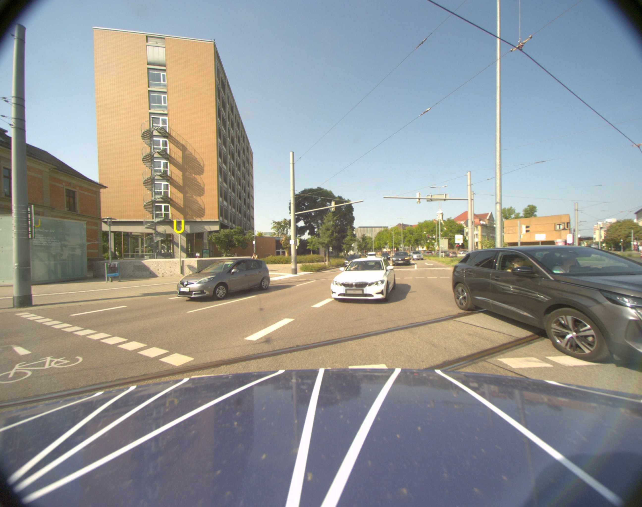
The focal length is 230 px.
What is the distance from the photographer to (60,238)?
586 inches

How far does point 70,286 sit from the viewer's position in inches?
545

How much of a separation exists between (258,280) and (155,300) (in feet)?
14.9

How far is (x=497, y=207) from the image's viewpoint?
9.67m

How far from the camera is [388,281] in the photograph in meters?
7.73

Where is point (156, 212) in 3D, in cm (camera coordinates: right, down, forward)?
(-2736, -720, 3722)

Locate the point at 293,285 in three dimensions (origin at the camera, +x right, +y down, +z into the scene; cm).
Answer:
(-171, 177, 1339)

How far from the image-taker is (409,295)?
891 cm

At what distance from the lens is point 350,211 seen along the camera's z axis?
190 ft

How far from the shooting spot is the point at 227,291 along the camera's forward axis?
29.8 feet

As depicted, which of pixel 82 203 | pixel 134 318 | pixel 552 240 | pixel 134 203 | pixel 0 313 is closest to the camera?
pixel 134 318

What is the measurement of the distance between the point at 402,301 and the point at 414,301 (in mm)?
383

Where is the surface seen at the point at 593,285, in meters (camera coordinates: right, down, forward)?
(4.07, 0.44, 3.39)

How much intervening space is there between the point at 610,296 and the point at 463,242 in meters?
71.6

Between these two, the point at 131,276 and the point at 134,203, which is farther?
the point at 134,203

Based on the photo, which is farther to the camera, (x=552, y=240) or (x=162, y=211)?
(x=552, y=240)

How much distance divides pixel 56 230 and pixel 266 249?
99.9ft

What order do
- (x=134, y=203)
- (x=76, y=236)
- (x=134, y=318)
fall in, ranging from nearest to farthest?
(x=134, y=318), (x=76, y=236), (x=134, y=203)

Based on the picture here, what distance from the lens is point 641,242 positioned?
5638 cm

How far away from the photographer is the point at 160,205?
37.5m

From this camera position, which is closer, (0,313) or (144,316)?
(144,316)

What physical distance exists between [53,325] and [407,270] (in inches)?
841

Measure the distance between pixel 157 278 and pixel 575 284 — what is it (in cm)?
2175
